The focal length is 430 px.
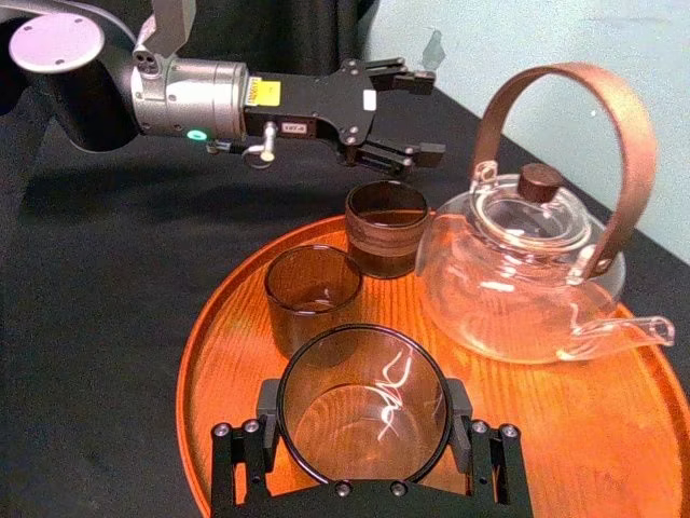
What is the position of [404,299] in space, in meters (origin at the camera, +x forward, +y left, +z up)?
(0.353, -0.047, -0.028)

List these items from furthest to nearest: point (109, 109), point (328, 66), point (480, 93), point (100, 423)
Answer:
point (328, 66) → point (480, 93) → point (109, 109) → point (100, 423)

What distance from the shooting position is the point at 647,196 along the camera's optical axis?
8.52 inches

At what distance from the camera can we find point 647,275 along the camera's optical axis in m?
0.377

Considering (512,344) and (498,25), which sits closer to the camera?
(512,344)

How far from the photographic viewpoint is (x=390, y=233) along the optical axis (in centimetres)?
33.3

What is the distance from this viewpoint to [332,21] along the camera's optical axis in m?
0.903

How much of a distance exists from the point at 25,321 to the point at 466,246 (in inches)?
13.68

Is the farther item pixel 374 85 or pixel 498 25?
pixel 498 25

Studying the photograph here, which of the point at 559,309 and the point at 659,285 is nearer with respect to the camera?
the point at 559,309

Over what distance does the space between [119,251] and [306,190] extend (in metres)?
0.201

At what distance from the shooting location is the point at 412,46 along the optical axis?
2.595 ft

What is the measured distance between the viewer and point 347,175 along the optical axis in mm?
504

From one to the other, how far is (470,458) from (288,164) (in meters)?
0.435

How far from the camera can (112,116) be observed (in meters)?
0.311

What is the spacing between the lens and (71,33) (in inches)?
11.30

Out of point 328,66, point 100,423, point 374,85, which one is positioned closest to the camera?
point 100,423

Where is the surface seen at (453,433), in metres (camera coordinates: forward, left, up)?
(0.161, -0.040, -0.064)

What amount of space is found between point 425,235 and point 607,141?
0.278 m

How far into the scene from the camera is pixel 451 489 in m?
0.235

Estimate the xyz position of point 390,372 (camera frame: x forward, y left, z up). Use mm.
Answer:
(195, -20, -49)

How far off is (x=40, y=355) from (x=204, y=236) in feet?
0.545
